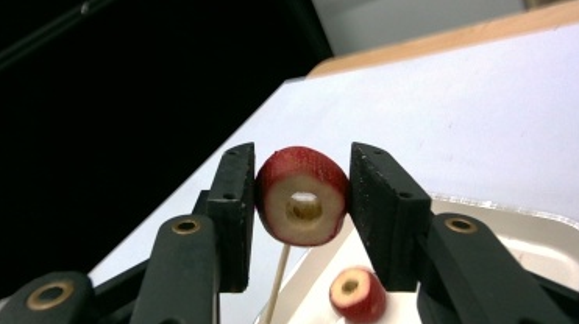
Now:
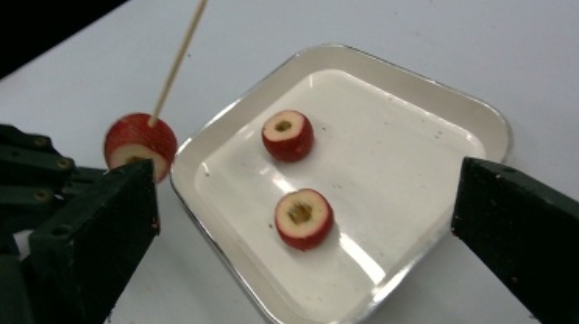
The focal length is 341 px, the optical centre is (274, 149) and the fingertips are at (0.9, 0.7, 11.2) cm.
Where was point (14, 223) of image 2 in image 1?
out of view
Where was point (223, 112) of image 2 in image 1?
[292, 274]
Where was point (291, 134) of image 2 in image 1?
[359, 296]
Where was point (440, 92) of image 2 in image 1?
[502, 214]
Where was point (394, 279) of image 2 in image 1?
out of view
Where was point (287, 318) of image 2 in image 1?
out of view
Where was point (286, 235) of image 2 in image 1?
out of view
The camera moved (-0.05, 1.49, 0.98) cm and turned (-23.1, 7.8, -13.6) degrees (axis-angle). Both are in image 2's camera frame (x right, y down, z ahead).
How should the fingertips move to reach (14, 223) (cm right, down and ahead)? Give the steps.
Match in image 1: out of view, so can't triangulate
Depth ≈ 14.5 cm
Right of the camera ≈ -11.2 cm
Down from the camera ≈ 3.2 cm
Offset = (right, down, depth) - fingertips = (-11.2, 3.2, 14.5) - (0.9, 0.7, 11.2) = (-12.1, 2.5, 3.3) cm
Between the fingers? no
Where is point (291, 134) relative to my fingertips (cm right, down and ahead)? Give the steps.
Match in image 1: (359, 296)
Lens distortion: small
With the camera's turn undone = (359, 296) rotated by (23.1, -7.8, 13.6) degrees = (288, 159)
Parallax in y = 159 - 134 = 25 px
Pixels from centre = 159 - 149 = 10 px
Depth = (focal length · move down - pixels from centre · move ahead) / parallax = (341 · 1.49 - 10 · 0.98) / 25 = (508.09 - 9.8) / 25 = 498.29 / 25 = 19.9 cm
Right of the camera = (x - centre x) · depth / focal length = (291 - 274) · 19.9 / 341 = 1.0 cm
Down from the camera = (y - centre y) · depth / focal length = (134 - 149) · 19.9 / 341 = -0.9 cm
Offset = (right, down, depth) - fingertips = (1.0, -0.9, 19.9) - (0.9, 0.7, 11.2) = (0.1, -1.6, 8.7) cm
Between the fingers? no
